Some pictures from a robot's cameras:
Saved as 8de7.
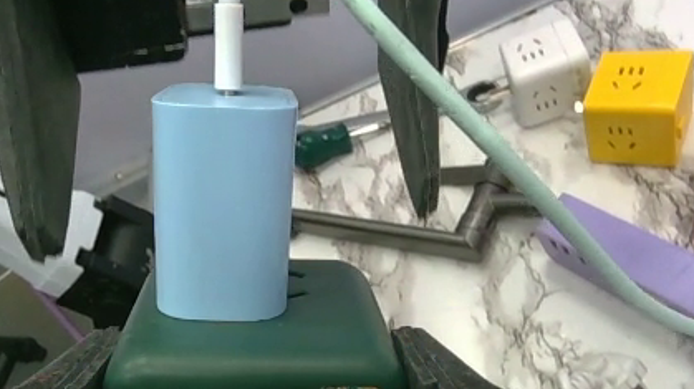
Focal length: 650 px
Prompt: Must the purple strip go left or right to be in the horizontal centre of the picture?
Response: Left.

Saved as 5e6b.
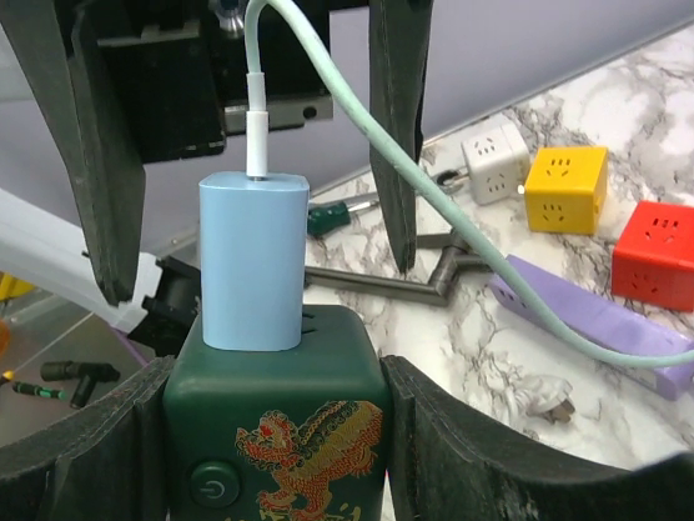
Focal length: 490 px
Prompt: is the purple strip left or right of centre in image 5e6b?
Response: Right.

